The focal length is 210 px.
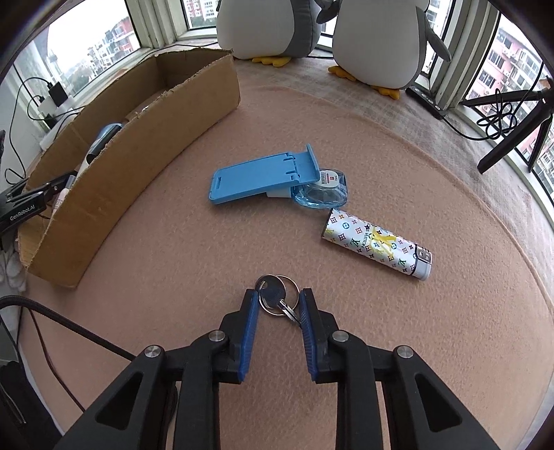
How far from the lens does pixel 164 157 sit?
15.6 centimetres

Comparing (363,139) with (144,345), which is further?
(363,139)

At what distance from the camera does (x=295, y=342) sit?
0.118 metres

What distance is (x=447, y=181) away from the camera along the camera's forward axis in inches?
6.16

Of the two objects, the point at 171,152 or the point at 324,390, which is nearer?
the point at 324,390

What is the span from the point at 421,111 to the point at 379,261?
0.238m

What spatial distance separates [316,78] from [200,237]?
0.250 meters

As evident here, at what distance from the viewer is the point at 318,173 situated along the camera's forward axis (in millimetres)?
130

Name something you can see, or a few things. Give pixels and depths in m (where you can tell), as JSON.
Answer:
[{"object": "ring", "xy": [277, 298]}, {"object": "patterned lighter", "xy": [377, 248], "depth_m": 0.125}, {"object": "blue phone stand", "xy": [258, 178], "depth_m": 0.141}, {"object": "clear blue bottle", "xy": [324, 192]}, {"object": "tan felt counter", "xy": [173, 277], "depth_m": 0.134}, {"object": "cardboard box", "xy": [132, 152], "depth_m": 0.120}]

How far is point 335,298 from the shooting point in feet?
0.414

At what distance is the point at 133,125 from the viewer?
106mm

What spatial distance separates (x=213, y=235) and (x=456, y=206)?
8.41 inches

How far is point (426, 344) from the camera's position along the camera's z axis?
11.0 centimetres

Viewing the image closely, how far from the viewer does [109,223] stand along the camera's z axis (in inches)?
5.49

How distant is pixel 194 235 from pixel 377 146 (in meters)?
0.175

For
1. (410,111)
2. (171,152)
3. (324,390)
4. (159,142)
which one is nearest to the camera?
(324,390)

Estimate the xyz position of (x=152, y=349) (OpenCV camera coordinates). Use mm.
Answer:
(-48, 42, 64)

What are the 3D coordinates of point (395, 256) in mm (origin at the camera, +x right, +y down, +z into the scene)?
(76, 10, 123)
